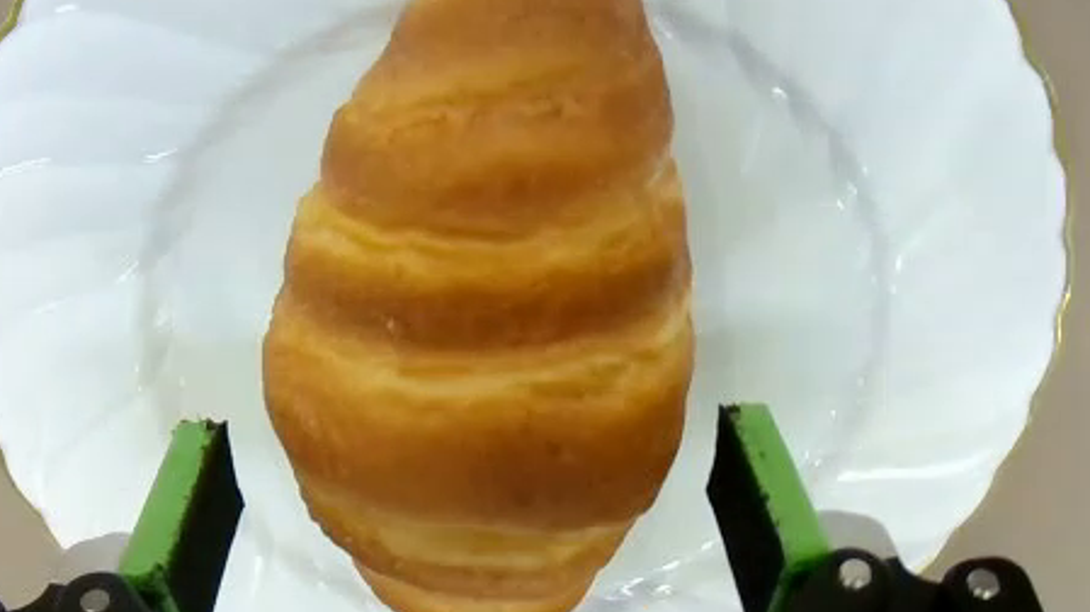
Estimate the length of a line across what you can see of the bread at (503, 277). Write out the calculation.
True size ≈ 6.2 cm
Edges: (291, 227), (690, 321)
Apparent size = √((690 − 291)² + (321 − 227)²) = 410 px
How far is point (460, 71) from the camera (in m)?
0.114
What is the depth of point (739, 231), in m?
0.148
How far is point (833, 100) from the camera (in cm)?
13.3
